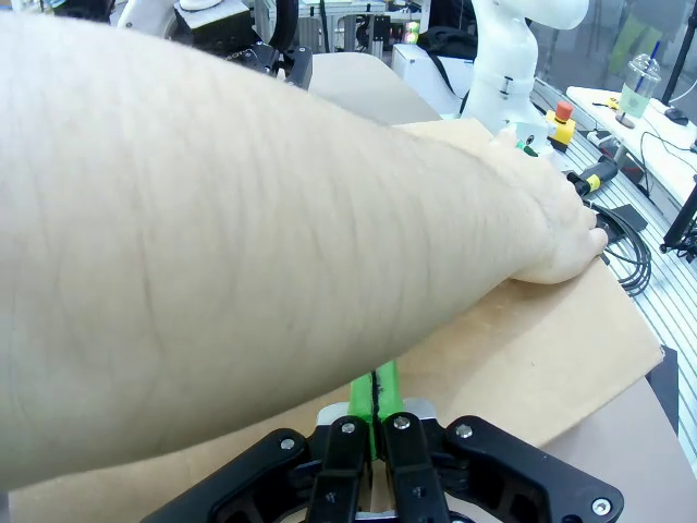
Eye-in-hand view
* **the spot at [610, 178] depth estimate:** 667mm
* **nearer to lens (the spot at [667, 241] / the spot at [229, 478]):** The spot at [229, 478]
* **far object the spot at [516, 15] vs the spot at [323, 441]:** The spot at [516, 15]
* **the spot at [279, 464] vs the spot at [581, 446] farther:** The spot at [581, 446]
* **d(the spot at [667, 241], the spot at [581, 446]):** 429mm
